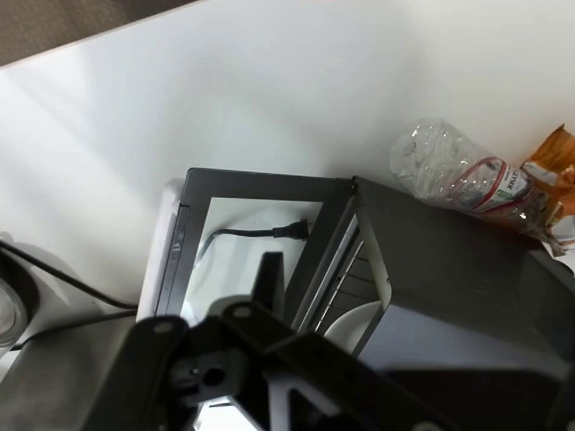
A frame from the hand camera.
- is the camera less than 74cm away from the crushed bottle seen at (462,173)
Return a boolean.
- true
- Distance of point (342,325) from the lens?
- 50.0cm
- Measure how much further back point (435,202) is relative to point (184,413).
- 35.4cm
